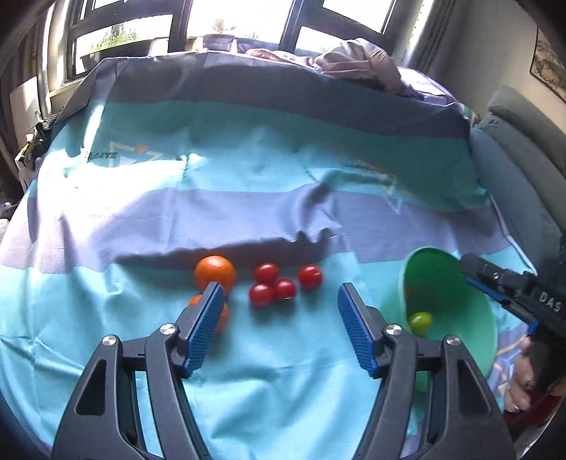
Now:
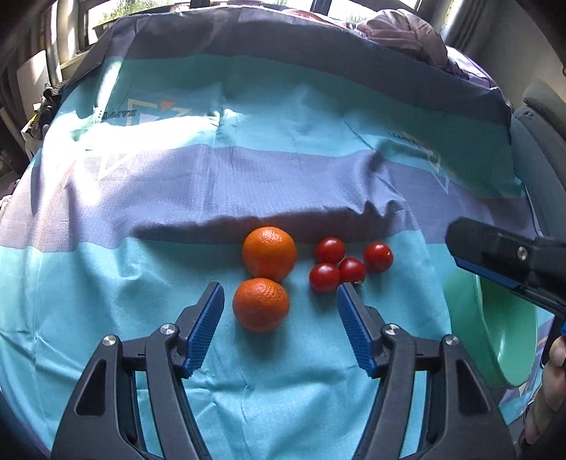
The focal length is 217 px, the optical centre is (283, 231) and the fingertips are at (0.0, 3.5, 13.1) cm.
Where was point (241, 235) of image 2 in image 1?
[193, 263]
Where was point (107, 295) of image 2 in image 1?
[97, 306]
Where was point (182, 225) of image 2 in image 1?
[151, 255]
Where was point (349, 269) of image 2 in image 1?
[282, 288]
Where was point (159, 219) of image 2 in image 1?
[135, 250]
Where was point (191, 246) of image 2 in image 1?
[158, 271]
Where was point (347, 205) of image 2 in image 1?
[281, 235]
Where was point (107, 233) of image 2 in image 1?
[95, 260]
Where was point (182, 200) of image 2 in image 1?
[152, 235]
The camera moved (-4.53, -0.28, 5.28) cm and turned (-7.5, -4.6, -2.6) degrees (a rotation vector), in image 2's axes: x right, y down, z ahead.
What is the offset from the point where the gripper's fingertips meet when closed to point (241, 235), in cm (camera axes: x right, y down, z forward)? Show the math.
Same point in image 1: (193, 263)
Lens distortion: too large to triangulate
Depth ≈ 18.7 cm
Right of the camera = (x − centre x) × depth / focal length = (241 − 283) × 18.7 / 217 = -3.6 cm
Down from the camera = (y − centre y) × depth / focal length = (235 − 231) × 18.7 / 217 = 0.3 cm
From the fingertips = (right, down, depth) − fingertips = (-3.6, 0.3, 18.7) − (0.0, 3.5, 13.1) = (-3.6, -3.2, 5.6) cm
If I closed now, would that point be between the fingertips? no
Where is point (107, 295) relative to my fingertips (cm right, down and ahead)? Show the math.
Same point in image 1: (97, 306)
Lens distortion: too large to triangulate
Depth ≈ 11.6 cm
Right of the camera ≈ -13.0 cm
Down from the camera ≈ 4.7 cm
From the fingertips = (right, down, depth) − fingertips = (-13.0, 4.7, 11.6) − (0.0, 3.5, 13.1) = (-13.0, 1.2, -1.5) cm
If I closed now, would that point be between the fingertips? no
